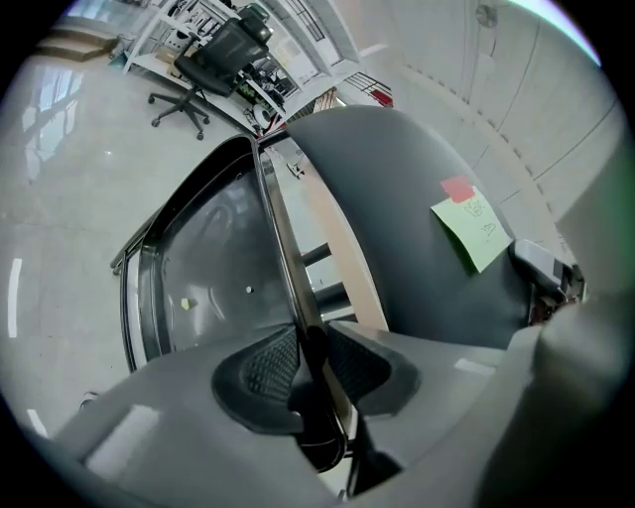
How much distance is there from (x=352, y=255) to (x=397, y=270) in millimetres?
47

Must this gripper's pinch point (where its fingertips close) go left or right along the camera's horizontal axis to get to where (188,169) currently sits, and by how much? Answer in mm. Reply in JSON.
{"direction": "left", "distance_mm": 880}

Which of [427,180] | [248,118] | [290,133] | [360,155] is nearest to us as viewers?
[427,180]

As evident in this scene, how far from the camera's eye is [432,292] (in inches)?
4.43

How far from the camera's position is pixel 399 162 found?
0.142 metres

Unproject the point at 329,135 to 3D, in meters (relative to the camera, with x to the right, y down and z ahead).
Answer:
(0.025, -0.161, 0.175)

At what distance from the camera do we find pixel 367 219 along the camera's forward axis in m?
0.149

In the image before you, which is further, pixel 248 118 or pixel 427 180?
pixel 248 118

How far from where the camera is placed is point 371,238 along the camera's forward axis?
14.7 cm

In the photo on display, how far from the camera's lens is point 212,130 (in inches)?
44.70

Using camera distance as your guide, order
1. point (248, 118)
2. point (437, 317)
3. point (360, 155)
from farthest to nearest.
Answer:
point (248, 118) → point (360, 155) → point (437, 317)

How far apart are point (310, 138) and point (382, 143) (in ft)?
0.329

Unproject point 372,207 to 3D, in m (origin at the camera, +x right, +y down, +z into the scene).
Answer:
(0.063, -0.047, 0.147)

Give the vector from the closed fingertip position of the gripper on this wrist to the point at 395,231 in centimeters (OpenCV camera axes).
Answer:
(7.3, -7.3, 2.3)

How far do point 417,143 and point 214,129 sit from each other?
195.3cm

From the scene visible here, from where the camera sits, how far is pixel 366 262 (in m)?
0.150

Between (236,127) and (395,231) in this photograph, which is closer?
(395,231)

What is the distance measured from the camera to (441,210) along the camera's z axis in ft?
0.385

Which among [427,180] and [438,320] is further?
[427,180]

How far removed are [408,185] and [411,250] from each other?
70 mm

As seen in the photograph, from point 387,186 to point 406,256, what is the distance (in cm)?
7.7

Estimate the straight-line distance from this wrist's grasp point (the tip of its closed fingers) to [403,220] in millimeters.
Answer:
119

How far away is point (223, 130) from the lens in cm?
129.6

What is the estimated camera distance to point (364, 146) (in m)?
0.160

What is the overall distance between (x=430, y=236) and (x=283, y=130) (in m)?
0.258

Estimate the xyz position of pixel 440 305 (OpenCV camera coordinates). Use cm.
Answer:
(11.6, 4.8, 10.8)
